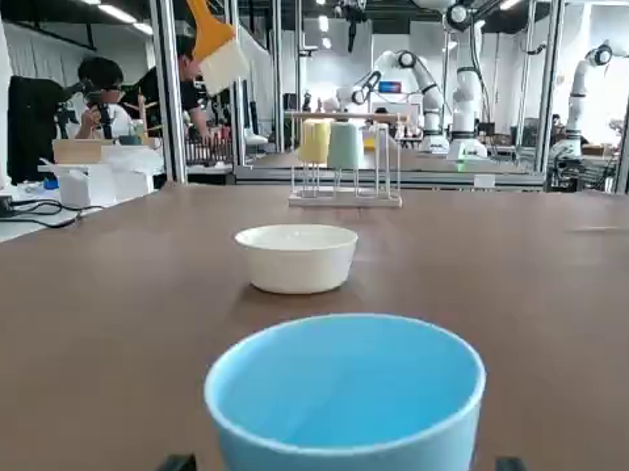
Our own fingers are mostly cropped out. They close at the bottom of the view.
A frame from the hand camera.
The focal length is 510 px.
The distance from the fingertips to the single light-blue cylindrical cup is 4.7 centimetres.
